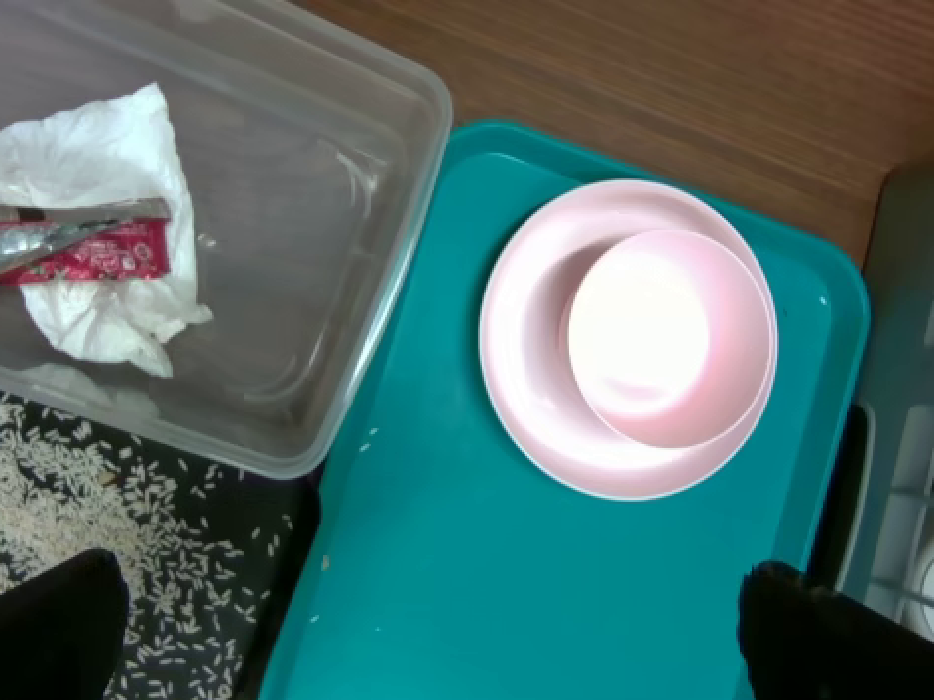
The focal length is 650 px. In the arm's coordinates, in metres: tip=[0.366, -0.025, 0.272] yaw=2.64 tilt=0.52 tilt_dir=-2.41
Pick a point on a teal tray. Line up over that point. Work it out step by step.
Teal tray: at (506, 593)
Where the gripper would land: (344, 432)
Offset right in the image ≈ 0.096 m
Offset up in the image ≈ -0.097 m
Image right, in the arm's axes = (cos(yaw), sin(yaw)) = (cos(2.64), sin(2.64)) = (-0.877, 0.481)
Image up, in the arm's axes = (-sin(yaw), cos(yaw)) = (-0.481, -0.877)
Move = offset right × image right + offset up × image up = 0.096 × (-0.877, 0.481) + (-0.097) × (-0.481, -0.877) = (-0.038, 0.131) m
New position = tip + move = (0.366, -0.025) + (-0.038, 0.131) = (0.328, 0.106) m
Length of the move = √((-0.038)² + 0.131²) = 0.136 m
Lined up to begin with (within 0.02 m)? 0.136 ≥ 0.02, so no
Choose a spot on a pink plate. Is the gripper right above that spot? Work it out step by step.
Pink plate: at (595, 459)
Where the gripper would land: (344, 432)
Offset right in the image ≈ 0.147 m
Offset up in the image ≈ -0.016 m
Image right, in the arm's axes = (cos(yaw), sin(yaw)) = (cos(2.64), sin(2.64)) = (-0.877, 0.481)
Image up, in the arm's axes = (-sin(yaw), cos(yaw)) = (-0.481, -0.877)
Move = offset right × image right + offset up × image up = 0.147 × (-0.877, 0.481) + (-0.016) × (-0.481, -0.877) = (-0.121, 0.085) m
New position = tip + move = (0.366, -0.025) + (-0.121, 0.085) = (0.245, 0.060) m
Length of the move = √((-0.121)² + 0.085²) = 0.148 m
Lined up (within 0.02 m)? 0.148 ≥ 0.02, so no
